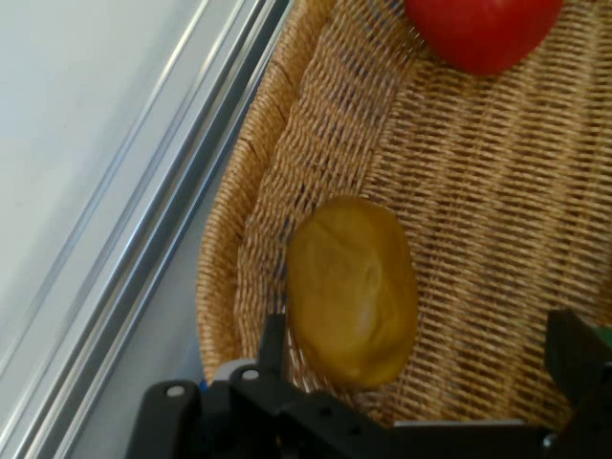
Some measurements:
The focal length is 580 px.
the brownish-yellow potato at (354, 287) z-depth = 9.7in.
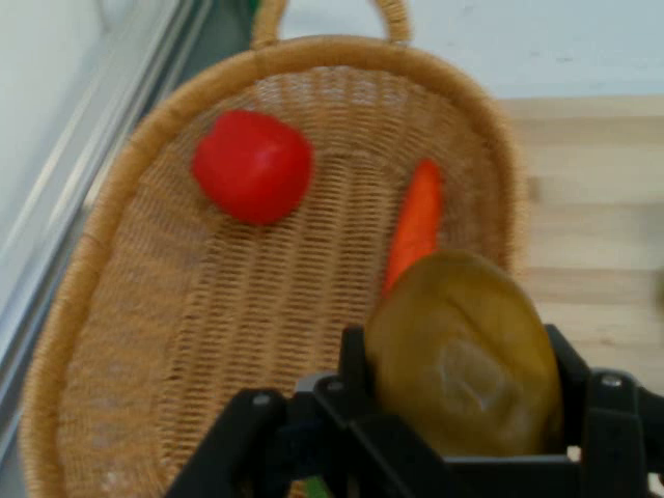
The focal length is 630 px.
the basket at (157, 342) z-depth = 16.2in.
